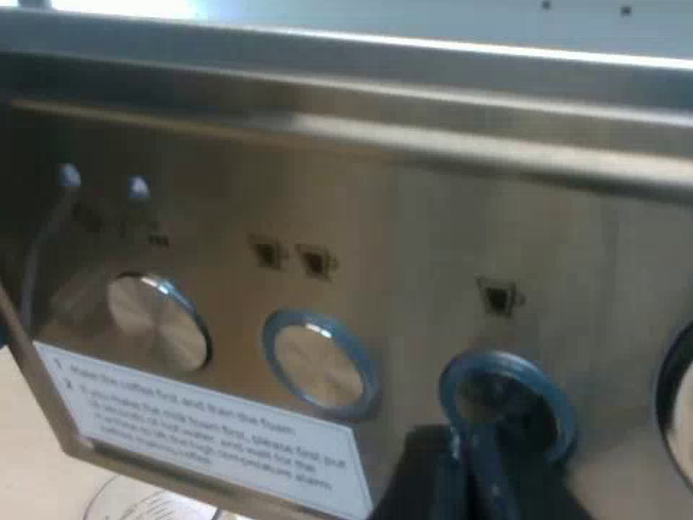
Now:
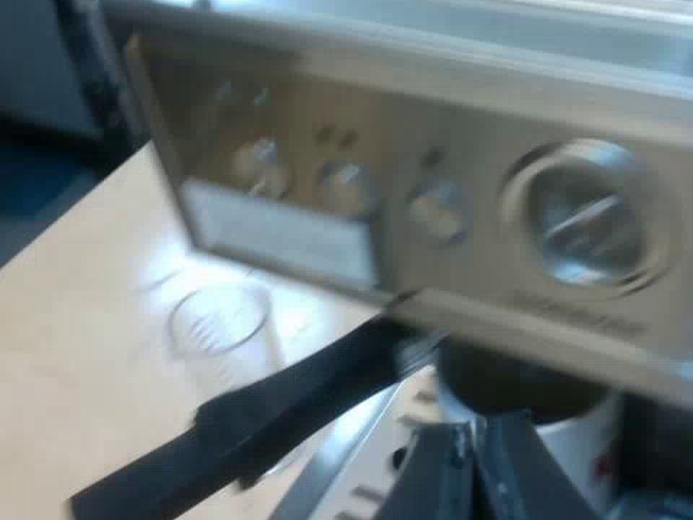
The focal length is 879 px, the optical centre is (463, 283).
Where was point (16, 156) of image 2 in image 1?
out of view
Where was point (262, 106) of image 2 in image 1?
[151, 199]
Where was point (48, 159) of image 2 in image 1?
hidden
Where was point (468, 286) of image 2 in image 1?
out of view
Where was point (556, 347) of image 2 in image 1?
out of view
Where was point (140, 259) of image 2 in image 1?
hidden
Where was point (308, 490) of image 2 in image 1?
out of view
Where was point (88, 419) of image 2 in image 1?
out of view
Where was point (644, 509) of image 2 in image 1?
out of view
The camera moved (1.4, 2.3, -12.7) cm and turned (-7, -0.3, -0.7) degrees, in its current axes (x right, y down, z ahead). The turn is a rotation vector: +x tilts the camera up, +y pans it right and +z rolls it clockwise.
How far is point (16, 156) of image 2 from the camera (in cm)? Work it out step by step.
Match in image 1: out of view, so can't triangulate
Depth ≈ 221.4 cm
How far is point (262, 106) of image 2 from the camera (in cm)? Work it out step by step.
Match in image 1: (151, 199)
Lens distortion: small
With the camera's turn undone = (151, 199) rotated by (7, 0.3, 0.7) degrees = (152, 85)
Disparity in x = 152 − 262 = -110 px
Pixels from centre = 152 − 463 = -311 px
Depth = (focal length × move right − pixels from centre × move ahead) / disparity = (879 × 1.4 − (-311) × (-12.7)) / (-110) = (1230.6 − 3949.7) / (-110) = -2719.1 / (-110) = 24.7 cm
